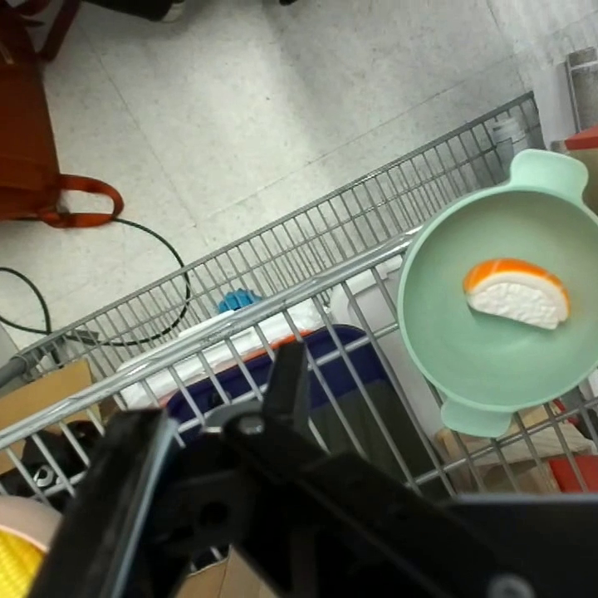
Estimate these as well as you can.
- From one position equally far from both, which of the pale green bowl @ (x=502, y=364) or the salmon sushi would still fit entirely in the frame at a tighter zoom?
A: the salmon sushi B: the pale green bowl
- A: the salmon sushi
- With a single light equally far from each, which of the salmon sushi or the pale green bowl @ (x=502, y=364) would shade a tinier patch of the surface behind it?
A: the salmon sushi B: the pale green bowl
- A: the salmon sushi
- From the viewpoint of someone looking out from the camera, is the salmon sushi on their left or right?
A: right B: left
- A: right
